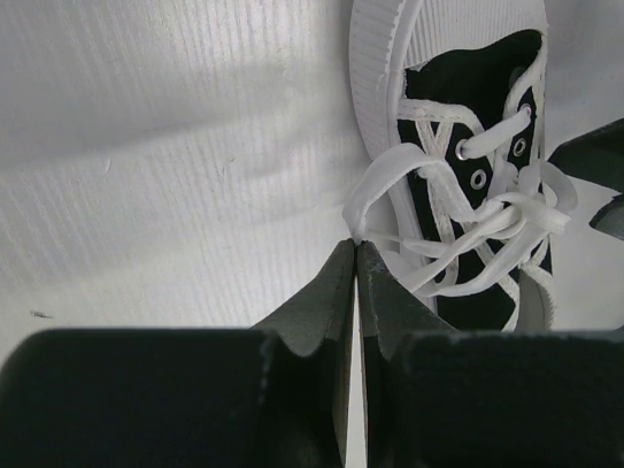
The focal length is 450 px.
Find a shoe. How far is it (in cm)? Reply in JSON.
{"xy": [447, 25], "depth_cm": 16.5}
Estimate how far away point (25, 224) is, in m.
0.157
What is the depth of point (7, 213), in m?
0.152
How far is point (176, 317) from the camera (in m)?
0.205
